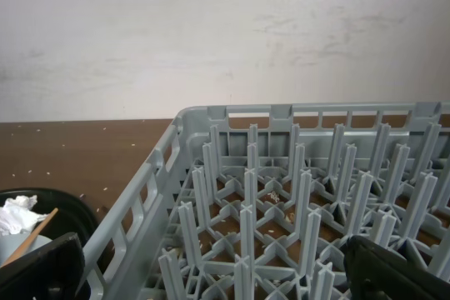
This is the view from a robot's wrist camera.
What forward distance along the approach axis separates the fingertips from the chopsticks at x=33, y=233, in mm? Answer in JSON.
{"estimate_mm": 171}

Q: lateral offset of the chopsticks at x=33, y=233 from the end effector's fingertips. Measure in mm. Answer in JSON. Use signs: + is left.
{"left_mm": 208}

